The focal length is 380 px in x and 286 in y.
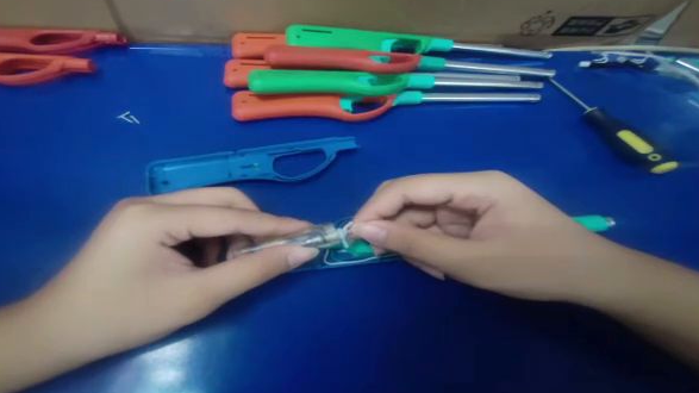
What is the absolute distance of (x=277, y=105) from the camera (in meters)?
0.284

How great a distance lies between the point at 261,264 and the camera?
18.5cm

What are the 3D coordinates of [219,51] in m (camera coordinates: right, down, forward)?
(-0.119, -0.175, 0.320)

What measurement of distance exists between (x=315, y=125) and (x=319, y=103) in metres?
0.022

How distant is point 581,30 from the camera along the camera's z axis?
39.4cm

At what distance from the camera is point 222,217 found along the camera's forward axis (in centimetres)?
17.6

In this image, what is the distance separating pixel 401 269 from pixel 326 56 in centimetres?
21.5

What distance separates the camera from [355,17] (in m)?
0.320

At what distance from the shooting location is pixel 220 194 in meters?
0.194

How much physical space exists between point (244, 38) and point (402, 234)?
0.871 ft

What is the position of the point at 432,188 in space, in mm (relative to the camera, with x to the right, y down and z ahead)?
(41, -6, 202)

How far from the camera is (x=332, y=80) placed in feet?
0.928

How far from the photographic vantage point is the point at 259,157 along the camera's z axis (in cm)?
26.7

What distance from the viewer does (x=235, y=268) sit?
178 mm

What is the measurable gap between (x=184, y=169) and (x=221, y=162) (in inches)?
1.04

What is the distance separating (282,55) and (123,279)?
0.760ft

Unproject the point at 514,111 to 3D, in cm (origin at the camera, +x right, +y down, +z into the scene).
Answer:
(14.2, -9.9, 34.8)

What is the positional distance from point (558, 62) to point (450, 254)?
33.8 centimetres
